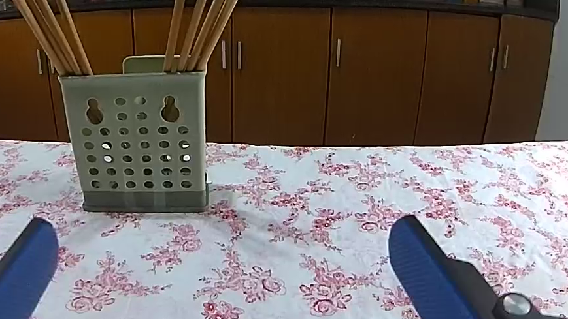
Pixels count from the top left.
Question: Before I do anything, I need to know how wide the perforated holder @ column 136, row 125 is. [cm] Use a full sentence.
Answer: From the image, the width of the perforated holder @ column 136, row 125 is estimated at 12.7 cm.

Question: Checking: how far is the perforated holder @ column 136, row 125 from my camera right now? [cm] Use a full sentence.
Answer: Judging by eye, the perforated holder @ column 136, row 125 is 35.5 cm from the camera.

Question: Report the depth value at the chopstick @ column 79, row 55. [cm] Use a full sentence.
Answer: The chopstick @ column 79, row 55 appears at a camera distance of 32.8 cm.

